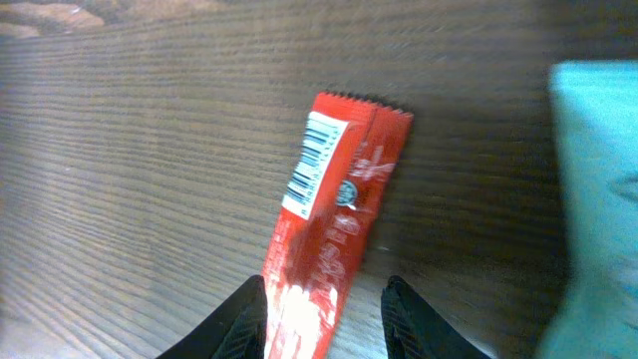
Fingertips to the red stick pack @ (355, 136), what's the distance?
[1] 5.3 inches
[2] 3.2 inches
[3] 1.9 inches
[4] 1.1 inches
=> 3
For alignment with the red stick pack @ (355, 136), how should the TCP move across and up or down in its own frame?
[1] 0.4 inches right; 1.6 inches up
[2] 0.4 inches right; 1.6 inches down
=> 1
